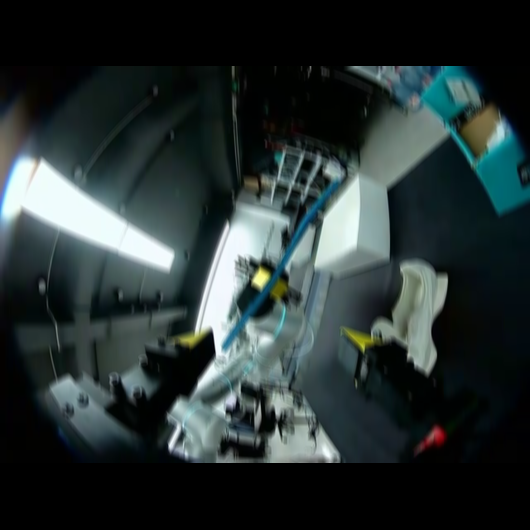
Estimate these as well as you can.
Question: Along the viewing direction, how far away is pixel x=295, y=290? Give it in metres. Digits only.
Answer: 1.70

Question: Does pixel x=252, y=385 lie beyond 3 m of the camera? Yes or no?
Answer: no

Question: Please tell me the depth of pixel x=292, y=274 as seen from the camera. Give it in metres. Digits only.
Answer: 2.16

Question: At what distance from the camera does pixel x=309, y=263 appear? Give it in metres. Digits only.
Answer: 1.52

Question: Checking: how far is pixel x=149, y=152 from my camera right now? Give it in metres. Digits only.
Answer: 1.67

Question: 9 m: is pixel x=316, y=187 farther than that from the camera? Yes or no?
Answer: no

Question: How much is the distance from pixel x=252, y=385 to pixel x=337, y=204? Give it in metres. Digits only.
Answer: 2.32

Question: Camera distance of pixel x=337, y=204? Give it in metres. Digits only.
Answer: 0.72

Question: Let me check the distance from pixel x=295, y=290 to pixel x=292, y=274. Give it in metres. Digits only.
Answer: 0.47

